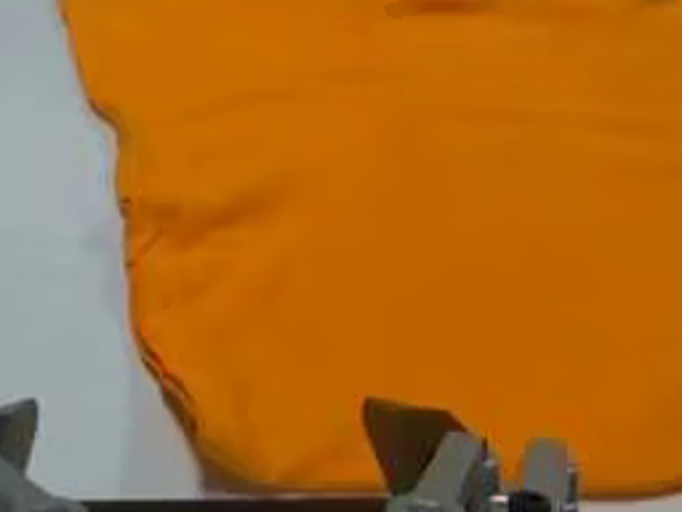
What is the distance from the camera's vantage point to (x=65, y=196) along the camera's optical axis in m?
0.35

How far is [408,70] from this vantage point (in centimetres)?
51.8

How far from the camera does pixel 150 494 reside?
0.809 feet

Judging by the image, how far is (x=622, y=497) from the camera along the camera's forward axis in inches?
11.65

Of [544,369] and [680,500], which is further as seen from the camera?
[544,369]

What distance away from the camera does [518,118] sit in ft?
1.63

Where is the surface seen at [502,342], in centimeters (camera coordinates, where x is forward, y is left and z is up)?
(33.5, -5.5, -3.1)

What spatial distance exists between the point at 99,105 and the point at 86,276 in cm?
12.9

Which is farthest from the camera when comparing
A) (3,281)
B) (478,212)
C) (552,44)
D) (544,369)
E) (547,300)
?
(552,44)

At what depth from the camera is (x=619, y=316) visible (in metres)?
0.37

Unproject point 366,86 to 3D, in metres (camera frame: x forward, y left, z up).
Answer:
(0.490, -0.012, 0.093)

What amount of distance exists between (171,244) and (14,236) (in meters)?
0.06

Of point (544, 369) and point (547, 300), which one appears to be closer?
point (544, 369)

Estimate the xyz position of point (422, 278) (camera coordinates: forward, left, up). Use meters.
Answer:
(0.356, -0.029, -0.008)

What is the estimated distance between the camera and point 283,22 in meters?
0.54

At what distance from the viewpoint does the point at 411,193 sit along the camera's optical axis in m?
0.41

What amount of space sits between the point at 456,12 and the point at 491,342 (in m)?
0.34

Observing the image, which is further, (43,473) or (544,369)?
(544,369)

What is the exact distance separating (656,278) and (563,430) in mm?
116

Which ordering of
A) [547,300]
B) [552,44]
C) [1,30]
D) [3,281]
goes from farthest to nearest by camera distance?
[552,44]
[1,30]
[547,300]
[3,281]

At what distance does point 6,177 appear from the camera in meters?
0.35

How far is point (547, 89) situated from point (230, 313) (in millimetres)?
297
